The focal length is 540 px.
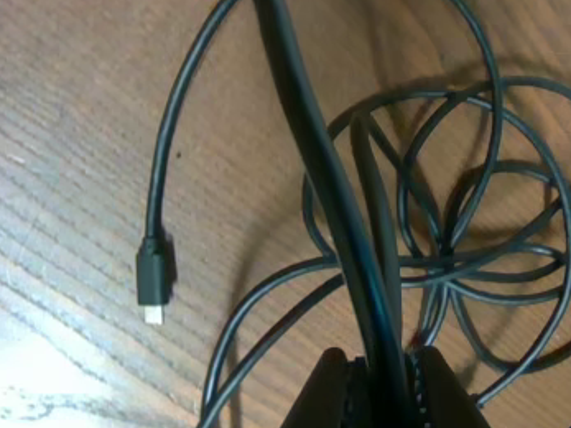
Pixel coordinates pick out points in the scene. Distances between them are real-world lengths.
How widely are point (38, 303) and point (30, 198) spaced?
0.039 m

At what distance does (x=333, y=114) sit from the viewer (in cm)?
22.4

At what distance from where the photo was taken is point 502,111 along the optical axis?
23.4 cm

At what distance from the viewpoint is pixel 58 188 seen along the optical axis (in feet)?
0.683

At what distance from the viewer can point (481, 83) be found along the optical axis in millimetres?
233

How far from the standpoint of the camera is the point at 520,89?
0.241 m

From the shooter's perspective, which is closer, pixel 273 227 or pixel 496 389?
pixel 273 227

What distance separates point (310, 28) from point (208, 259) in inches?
4.01

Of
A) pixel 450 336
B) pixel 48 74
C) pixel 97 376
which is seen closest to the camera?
pixel 48 74

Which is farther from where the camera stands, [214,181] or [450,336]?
[450,336]

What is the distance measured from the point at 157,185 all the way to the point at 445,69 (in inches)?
5.20

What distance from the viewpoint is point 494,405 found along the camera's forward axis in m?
0.273

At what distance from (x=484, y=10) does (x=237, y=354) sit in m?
0.188

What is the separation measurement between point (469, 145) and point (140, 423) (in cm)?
18.5

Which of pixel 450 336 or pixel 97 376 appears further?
pixel 450 336

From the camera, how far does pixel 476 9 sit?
228 millimetres

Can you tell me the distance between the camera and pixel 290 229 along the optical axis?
0.230 meters

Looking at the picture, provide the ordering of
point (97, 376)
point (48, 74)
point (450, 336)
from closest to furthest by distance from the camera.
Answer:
point (48, 74) → point (97, 376) → point (450, 336)

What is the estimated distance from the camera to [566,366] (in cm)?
28.0

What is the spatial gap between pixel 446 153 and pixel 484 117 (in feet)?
0.086

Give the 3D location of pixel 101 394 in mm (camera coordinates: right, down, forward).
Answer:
(-70, 70, 226)

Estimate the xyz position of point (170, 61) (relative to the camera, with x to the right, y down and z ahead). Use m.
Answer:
(-0.042, -0.057, 0.207)

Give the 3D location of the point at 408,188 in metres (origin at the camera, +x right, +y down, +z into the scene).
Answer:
(0.056, -0.012, 0.237)
